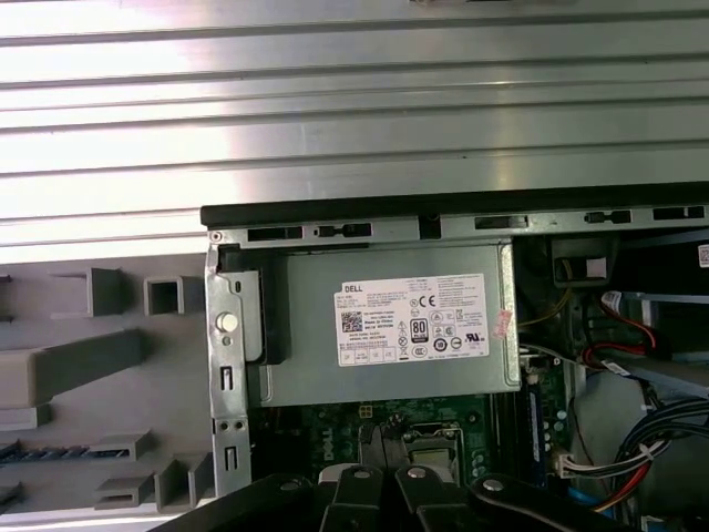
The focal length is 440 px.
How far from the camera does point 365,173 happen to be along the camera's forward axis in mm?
386

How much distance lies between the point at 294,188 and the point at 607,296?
261 millimetres

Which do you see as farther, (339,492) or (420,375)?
(420,375)

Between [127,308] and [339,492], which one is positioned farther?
[127,308]

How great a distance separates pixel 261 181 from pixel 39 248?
0.203 metres

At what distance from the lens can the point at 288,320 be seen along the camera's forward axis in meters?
0.222

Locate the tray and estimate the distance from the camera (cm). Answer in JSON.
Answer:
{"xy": [78, 366], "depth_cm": 27.9}

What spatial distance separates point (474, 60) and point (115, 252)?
1.181 ft

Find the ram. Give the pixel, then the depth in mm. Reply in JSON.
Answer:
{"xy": [39, 452], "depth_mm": 357}

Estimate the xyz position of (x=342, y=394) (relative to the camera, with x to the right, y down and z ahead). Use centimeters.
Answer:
(-0.5, 6.2, 22.2)

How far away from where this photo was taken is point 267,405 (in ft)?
0.724

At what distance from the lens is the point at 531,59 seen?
1.288 feet

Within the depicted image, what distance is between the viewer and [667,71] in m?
0.394

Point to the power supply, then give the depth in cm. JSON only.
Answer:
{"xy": [389, 321], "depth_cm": 22.4}

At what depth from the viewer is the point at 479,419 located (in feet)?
1.192

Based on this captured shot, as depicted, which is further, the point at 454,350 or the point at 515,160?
the point at 515,160

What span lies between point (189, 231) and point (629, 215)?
1.065ft

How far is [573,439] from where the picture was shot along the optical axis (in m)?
0.366

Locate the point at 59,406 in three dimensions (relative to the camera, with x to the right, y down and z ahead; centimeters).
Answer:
(-24.9, 11.4, 36.8)

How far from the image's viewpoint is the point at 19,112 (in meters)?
0.383
